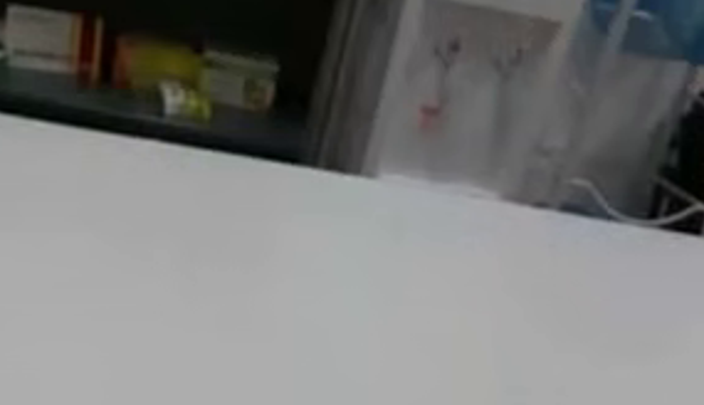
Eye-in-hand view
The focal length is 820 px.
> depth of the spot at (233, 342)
12.0 inches
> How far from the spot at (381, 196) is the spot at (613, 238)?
5.6 inches
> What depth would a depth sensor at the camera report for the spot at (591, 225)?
19.8 inches
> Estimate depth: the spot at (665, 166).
71.8 inches
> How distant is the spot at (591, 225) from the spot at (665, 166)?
56.2 inches
